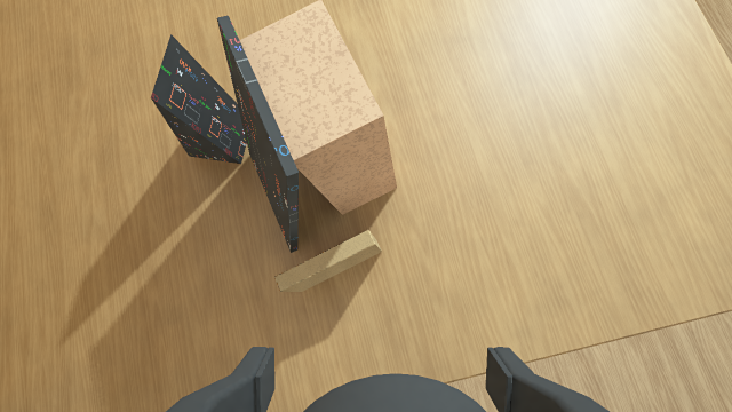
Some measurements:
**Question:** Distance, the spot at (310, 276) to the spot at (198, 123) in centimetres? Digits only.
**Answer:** 17.7

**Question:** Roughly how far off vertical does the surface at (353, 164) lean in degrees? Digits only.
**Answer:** 0

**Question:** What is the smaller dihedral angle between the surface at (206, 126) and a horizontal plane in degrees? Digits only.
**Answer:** 90

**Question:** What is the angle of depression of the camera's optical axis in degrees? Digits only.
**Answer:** 75

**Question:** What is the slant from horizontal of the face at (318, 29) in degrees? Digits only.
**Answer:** 0

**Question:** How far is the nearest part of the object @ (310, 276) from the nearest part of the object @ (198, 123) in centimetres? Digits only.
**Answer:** 15.1

